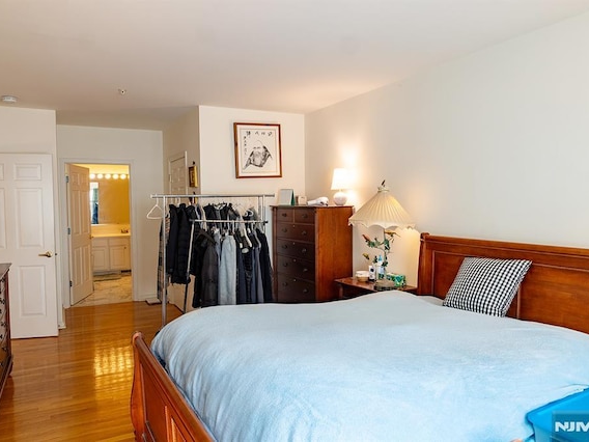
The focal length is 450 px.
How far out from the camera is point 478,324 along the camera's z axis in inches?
91.5

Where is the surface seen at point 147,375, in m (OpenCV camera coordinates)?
(-0.74, 0.77, 2.23)

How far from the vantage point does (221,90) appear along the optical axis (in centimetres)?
415

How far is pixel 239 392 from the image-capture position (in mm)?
1579

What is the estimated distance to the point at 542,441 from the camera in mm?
1649

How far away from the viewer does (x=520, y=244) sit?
2832 mm

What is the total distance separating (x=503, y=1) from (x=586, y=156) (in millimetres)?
986

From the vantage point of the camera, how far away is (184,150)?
5.46m

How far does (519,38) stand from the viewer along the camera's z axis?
2922 millimetres

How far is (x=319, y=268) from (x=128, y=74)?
7.87ft

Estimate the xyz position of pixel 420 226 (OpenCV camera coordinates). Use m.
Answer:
(1.04, 0.05, 3.73)

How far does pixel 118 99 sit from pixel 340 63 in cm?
230

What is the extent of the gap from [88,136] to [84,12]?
402 cm

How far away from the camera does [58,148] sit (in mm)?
5914

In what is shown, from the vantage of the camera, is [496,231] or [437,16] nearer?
[437,16]

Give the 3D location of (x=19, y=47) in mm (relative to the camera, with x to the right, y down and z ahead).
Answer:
(-1799, -1135, 2886)

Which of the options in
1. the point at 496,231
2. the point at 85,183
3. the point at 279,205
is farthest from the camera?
the point at 85,183

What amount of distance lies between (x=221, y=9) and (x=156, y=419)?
2.13 meters

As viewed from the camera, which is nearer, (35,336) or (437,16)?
(437,16)

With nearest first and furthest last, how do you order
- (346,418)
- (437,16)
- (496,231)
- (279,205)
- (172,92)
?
1. (346,418)
2. (437,16)
3. (496,231)
4. (172,92)
5. (279,205)

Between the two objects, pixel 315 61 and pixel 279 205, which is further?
pixel 279 205

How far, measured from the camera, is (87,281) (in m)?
6.91

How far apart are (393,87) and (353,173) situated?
3.15ft
